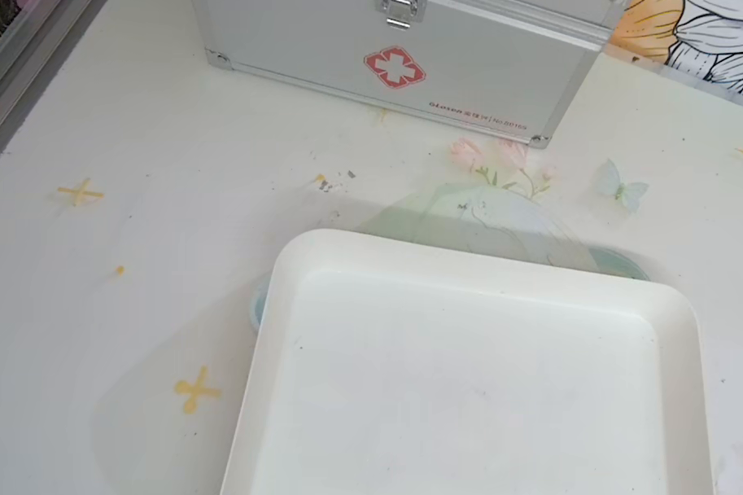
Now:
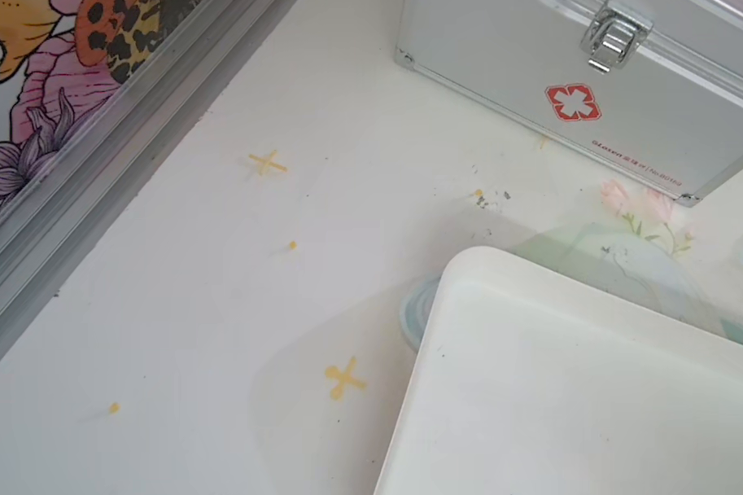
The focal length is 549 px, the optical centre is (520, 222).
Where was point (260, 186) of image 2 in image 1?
[75, 217]
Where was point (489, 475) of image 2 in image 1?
[365, 450]
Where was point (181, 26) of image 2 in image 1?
out of view
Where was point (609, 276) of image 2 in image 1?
[469, 231]
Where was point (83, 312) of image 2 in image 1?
out of view
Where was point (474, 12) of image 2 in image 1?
out of view
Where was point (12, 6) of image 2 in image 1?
out of view
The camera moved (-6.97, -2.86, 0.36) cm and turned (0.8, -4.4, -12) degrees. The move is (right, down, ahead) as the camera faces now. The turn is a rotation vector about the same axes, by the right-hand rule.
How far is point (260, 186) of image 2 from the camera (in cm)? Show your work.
In image 1: (75, 217)
Lens distortion: small
Without the rotation = (75, 217) rotated by (-0.8, 4.4, 12) degrees = (150, 142)
Disparity in x = 150 − 260 = -110 px
Pixels from centre = 150 − 520 = -370 px
Depth = (focal length × move right − pixels from centre × move ahead) ÷ disparity = (549 × (-6.97) − (-370) × 0.36) ÷ (-110) = (-3826.53 − (-133.2)) ÷ (-110) = -3693.33 ÷ (-110) = 33.6 cm
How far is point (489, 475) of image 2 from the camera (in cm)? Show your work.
In image 1: (365, 450)
Lens distortion: small, but non-square pixels can throw off triangulation
Estimated depth ≈ 31.2 cm
